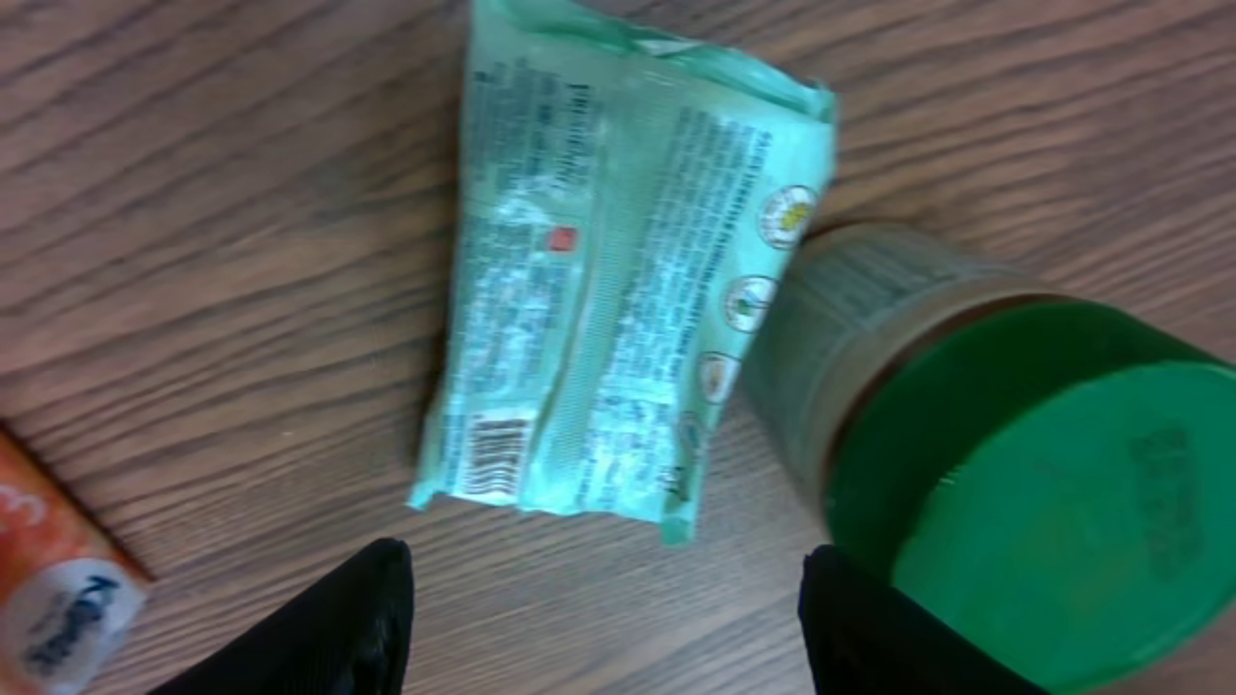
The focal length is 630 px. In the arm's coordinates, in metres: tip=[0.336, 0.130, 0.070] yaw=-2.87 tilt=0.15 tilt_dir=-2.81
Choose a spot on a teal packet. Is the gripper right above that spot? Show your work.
Teal packet: at (646, 174)
Going straight down, the gripper lands at: (577, 400)
Offset right in the image ≈ 0.013 m
Offset up in the image ≈ 0.051 m
Image right, in the arm's axes = (cos(yaw), sin(yaw)) = (cos(-2.87), sin(-2.87)) = (-0.963, -0.268)
Image up, in the arm's axes = (-sin(yaw), cos(yaw)) = (0.268, -0.963)
Move = offset right × image right + offset up × image up = 0.013 × (-0.963, -0.268) + 0.051 × (0.268, -0.963) = (0.001, -0.053) m
Target = tip + move = (0.336, 0.130) + (0.001, -0.053) = (0.337, 0.077) m
Length of the move = √(0.001² + (-0.053)²) = 0.053 m
Lined up (within 0.02 m)? 0.053 ≥ 0.02, so no
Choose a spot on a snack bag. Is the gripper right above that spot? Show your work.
Snack bag: at (74, 587)
Going straight down, the gripper lands at: (577, 400)
Offset right in the image ≈ -0.126 m
Offset up in the image ≈ -0.048 m
Image right, in the arm's axes = (cos(yaw), sin(yaw)) = (cos(-2.87), sin(-2.87)) = (-0.963, -0.268)
Image up, in the arm's axes = (-sin(yaw), cos(yaw)) = (0.268, -0.963)
Move = offset right × image right + offset up × image up = -0.126 × (-0.963, -0.268) + (-0.048) × (0.268, -0.963) = (0.108, 0.080) m
Target = tip + move = (0.336, 0.130) + (0.108, 0.080) = (0.444, 0.210) m
Length of the move = √(0.108² + 0.080²) = 0.134 m
Lined up (within 0.02 m)? 0.134 ≥ 0.02, so no
